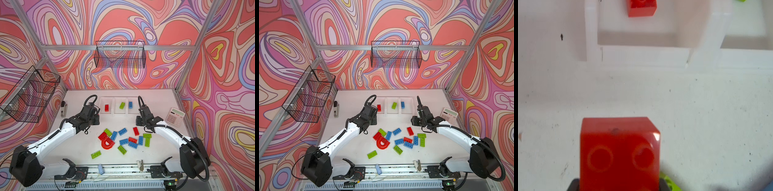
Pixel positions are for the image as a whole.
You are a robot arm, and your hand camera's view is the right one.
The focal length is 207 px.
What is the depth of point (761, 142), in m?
0.246
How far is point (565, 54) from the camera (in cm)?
24.5
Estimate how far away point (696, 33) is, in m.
0.211
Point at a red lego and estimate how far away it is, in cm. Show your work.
Position in the image: (618, 181)
Edge pixels: (580, 189), (658, 190)
Size in pixels = √((658 - 580)² + (190 - 189)²) = 78 px
Actual size ≈ 2.9 cm
Depth = focal length · actual size / size in pixels = 207 · 2.9 / 78 = 7.7 cm
